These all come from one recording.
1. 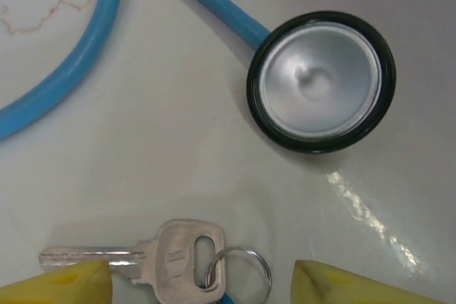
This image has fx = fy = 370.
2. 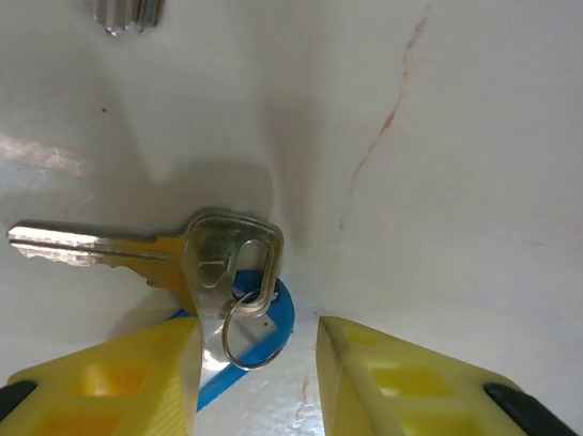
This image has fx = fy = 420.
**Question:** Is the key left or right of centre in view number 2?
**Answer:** Left

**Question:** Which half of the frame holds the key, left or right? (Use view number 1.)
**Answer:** Left

